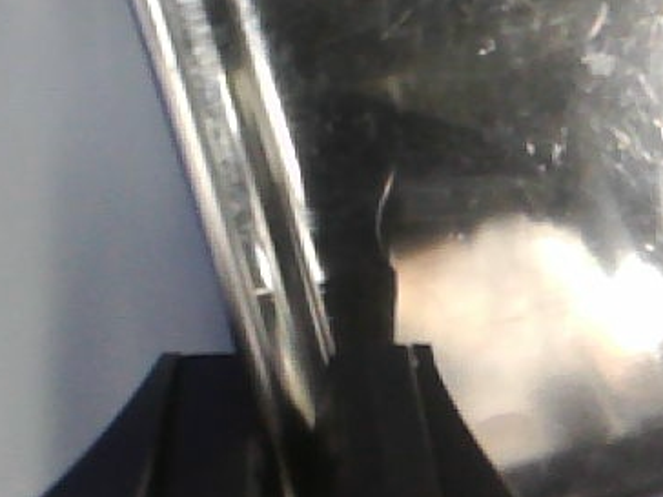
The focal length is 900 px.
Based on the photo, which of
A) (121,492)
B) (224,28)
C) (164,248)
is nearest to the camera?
(121,492)

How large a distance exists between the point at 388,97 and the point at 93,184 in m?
0.125

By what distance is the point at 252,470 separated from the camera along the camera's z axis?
0.089 metres

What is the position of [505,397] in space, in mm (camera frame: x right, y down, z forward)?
(26, 22, 139)

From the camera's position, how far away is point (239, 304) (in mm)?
109

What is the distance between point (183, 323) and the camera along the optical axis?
0.216m

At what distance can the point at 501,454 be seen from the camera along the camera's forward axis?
141 mm

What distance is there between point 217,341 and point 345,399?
0.123 meters

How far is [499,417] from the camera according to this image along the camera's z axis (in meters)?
0.140

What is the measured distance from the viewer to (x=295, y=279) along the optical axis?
0.125 m

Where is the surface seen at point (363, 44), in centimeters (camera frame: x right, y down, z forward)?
(0.5, -2.9, 12.7)

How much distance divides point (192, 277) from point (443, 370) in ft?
0.320

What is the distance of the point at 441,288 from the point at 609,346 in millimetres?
26

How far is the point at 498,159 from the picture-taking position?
131mm

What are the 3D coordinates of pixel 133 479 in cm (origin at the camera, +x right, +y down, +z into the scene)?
(-1.8, 2.0, 8.2)

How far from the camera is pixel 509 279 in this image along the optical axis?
0.440 feet

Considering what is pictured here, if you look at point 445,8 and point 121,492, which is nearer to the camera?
point 121,492

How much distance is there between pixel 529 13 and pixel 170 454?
80 mm

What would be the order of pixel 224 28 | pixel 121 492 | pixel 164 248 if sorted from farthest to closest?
pixel 164 248 > pixel 224 28 > pixel 121 492

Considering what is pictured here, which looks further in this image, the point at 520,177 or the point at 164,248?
the point at 164,248

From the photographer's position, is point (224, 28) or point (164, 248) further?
point (164, 248)

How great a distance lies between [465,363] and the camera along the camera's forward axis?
137mm

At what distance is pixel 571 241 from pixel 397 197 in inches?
1.03
